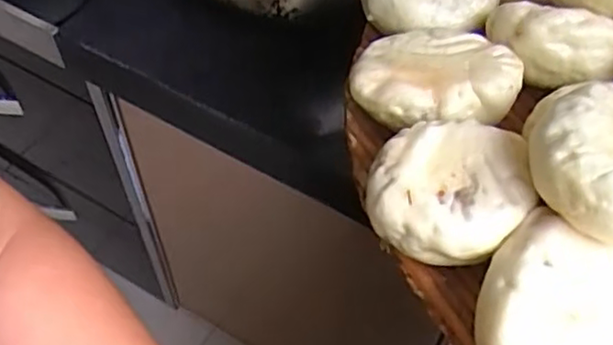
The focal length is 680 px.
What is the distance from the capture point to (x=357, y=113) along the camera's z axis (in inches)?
16.56

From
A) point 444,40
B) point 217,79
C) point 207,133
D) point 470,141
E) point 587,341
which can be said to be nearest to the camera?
point 587,341

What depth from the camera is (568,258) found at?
31.1cm

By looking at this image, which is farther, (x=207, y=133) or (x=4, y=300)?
(x=207, y=133)

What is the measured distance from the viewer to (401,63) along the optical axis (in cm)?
38.9

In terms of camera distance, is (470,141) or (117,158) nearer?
(470,141)

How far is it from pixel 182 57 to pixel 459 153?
40.0cm

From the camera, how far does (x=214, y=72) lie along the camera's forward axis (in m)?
0.67

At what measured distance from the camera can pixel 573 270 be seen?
309 mm

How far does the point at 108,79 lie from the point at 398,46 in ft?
1.08

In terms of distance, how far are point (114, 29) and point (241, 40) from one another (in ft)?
0.53

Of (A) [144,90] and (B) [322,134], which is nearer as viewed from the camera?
(A) [144,90]

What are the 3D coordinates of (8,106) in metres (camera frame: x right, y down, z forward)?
(-0.397, -0.088, 0.909)

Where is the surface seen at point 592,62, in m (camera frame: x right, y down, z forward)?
(0.163, -0.063, 0.382)

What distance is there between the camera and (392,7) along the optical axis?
42.2cm

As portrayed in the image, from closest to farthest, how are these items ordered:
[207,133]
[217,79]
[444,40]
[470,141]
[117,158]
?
1. [470,141]
2. [444,40]
3. [207,133]
4. [217,79]
5. [117,158]

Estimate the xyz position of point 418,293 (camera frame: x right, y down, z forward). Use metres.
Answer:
(0.060, 0.064, 0.365)

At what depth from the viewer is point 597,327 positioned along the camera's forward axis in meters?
0.30

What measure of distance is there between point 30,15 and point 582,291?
1.823 feet

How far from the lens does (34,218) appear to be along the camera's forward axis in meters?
0.34

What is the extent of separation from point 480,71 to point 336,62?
0.27 m

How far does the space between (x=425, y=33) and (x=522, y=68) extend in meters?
0.06

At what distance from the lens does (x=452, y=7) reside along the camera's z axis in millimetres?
421
